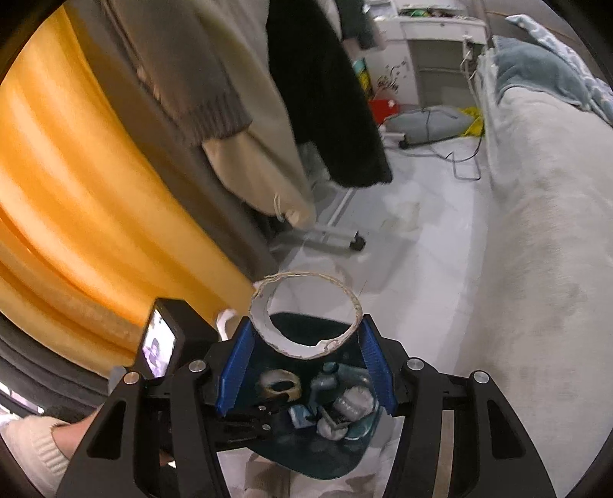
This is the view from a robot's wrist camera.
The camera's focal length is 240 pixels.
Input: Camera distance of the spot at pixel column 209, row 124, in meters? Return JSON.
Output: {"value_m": 0.210}
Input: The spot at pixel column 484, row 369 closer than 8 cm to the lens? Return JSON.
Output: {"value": false}
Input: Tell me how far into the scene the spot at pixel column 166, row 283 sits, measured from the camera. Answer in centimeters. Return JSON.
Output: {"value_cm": 53.1}
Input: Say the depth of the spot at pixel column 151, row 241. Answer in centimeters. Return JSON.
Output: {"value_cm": 43.7}
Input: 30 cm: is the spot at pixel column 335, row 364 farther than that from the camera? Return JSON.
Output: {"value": true}
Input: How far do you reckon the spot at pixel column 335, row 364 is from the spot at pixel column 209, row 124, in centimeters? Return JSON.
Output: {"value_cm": 55.3}
